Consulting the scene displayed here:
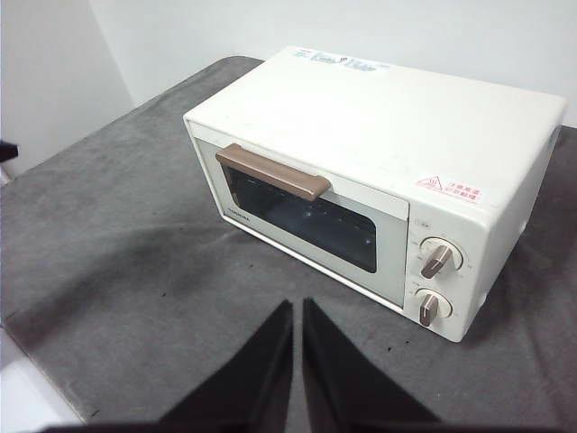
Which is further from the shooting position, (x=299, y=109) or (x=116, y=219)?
(x=116, y=219)

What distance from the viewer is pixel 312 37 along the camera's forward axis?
2.940ft

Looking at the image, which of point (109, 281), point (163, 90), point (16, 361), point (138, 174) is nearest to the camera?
point (16, 361)

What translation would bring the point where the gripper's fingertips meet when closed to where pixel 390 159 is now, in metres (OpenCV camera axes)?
(0.085, -0.081, 0.246)

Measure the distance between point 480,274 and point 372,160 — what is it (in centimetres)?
13.5

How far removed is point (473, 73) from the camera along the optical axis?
2.401 feet

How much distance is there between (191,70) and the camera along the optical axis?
4.072ft

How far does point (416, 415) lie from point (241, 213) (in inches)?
20.47

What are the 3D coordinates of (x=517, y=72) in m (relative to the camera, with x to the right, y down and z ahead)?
(0.372, -0.240, 0.687)

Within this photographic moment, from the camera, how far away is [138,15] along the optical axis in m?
1.216

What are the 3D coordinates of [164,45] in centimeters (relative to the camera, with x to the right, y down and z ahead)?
(-39.8, -51.5, 123.9)

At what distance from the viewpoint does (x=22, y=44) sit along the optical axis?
47.55 inches

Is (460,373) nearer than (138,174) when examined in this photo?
Yes

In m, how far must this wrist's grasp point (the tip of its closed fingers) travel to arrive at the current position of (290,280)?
0.424

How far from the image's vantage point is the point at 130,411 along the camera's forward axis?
1.457 feet

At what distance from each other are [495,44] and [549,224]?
12.75 inches

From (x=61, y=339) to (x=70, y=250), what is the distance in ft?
0.540

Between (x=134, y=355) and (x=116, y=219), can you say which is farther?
(x=116, y=219)

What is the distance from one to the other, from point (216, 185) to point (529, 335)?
0.424 m

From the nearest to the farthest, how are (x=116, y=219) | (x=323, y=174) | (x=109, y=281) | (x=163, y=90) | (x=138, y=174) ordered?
1. (x=323, y=174)
2. (x=109, y=281)
3. (x=116, y=219)
4. (x=138, y=174)
5. (x=163, y=90)

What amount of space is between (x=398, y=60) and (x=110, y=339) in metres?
0.698

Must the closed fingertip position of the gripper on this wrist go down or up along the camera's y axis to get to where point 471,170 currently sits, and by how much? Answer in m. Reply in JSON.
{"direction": "up", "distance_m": 0.068}

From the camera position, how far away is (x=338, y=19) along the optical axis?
2.714 ft

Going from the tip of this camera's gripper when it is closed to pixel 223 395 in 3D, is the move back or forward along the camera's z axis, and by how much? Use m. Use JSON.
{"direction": "back", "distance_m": 0.049}

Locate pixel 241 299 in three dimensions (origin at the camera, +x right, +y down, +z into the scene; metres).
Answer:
(-0.071, 0.111, 0.531)

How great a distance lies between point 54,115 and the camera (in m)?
1.356

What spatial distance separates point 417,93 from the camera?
44.2 centimetres
